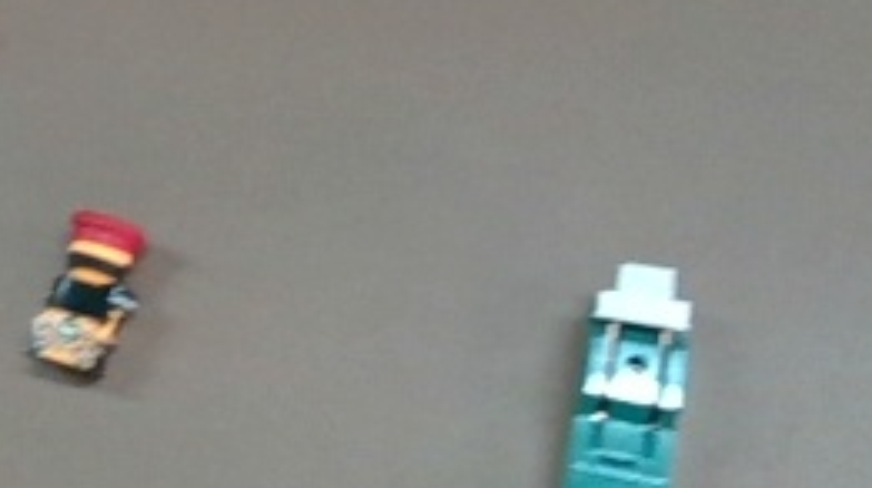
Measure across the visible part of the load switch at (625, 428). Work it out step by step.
Physical size: about 4.7 cm
Opposite edges: (568, 420), (680, 436)
Size in the image = sqrt((680 - 568)^2 + (436 - 420)^2) = 113 px
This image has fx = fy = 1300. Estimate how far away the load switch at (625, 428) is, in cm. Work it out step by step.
Distance from the camera = focal length * physical size / size in the image = 1300 * 4.7 / 113 = 54.1 cm
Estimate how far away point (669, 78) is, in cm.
64.6
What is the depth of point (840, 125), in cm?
62.6
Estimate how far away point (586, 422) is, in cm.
56.0
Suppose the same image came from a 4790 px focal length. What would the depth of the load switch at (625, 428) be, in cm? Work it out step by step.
Distance from the camera = focal length * physical size / size in the image = 4790 * 4.7 / 113 = 199.2 cm
